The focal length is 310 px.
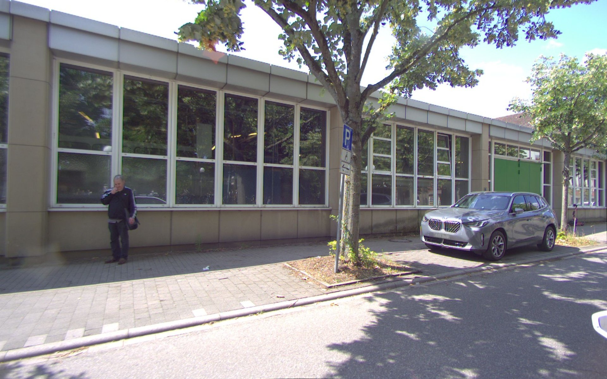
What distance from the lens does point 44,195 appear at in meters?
6.43

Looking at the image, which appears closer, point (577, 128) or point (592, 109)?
point (592, 109)

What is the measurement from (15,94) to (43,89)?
1.49ft

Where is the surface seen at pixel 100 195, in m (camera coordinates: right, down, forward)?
(-4.66, 0.08, 7.04)

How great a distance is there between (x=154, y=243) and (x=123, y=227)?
46.2 inches

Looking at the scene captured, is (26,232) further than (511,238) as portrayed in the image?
No

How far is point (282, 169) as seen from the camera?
1076cm

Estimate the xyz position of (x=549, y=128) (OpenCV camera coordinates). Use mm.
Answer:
(8211, -2051, 10487)

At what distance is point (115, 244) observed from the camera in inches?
253

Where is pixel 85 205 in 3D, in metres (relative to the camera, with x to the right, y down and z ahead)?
(-4.89, 0.29, 6.90)

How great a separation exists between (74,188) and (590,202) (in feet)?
93.9

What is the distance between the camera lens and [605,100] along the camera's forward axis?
9850 millimetres

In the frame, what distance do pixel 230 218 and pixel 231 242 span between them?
66cm

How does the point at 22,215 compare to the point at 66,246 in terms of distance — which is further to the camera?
the point at 66,246

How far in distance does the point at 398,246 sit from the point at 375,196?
4.02 m

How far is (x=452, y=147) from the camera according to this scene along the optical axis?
1336 cm

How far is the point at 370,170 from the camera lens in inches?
436

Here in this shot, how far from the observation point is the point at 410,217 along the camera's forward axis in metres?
11.9

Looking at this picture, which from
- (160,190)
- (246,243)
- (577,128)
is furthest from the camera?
(577,128)

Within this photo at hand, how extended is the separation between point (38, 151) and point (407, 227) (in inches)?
431

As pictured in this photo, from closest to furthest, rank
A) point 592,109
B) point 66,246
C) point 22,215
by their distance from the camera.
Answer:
1. point 22,215
2. point 66,246
3. point 592,109

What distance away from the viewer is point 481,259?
7.45 meters

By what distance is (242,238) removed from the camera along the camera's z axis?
8.49 meters
